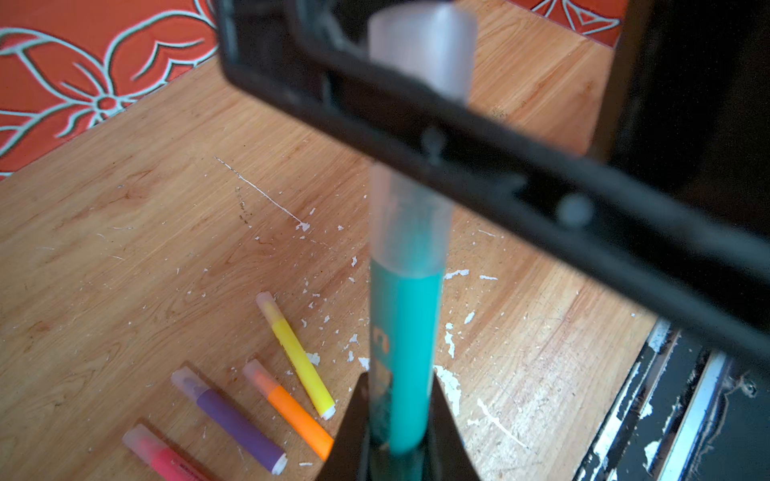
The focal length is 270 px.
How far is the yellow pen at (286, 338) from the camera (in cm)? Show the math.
Actual span ≈ 13.5 cm
Endpoints: (260, 293), (331, 416)
Span in pixels = sqrt((331 - 260)^2 + (416 - 293)^2) = 142 px
Distance from the camera = focal length * actual span / span in pixels = 270 * 13.5 / 142 = 25.7 cm
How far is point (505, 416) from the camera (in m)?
0.245
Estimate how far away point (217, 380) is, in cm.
26.5
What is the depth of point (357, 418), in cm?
7.4
